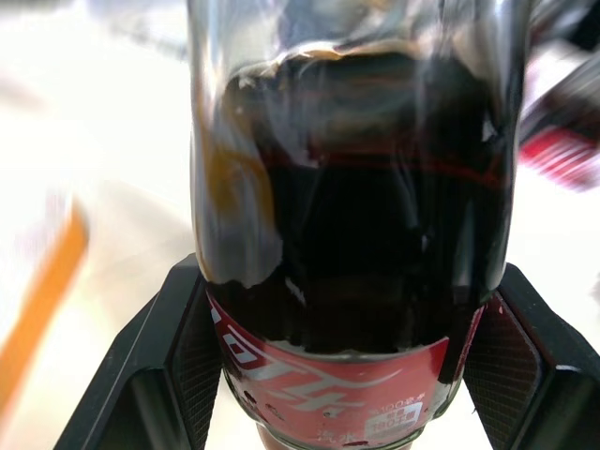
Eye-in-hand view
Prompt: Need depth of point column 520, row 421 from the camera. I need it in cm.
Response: 6.2 cm

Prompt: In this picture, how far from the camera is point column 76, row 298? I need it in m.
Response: 0.269 m

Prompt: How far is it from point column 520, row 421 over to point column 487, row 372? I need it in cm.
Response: 0.9 cm

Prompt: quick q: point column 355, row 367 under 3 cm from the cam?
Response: No

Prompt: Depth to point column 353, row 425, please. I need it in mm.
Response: 65 mm

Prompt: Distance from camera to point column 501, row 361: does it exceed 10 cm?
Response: No

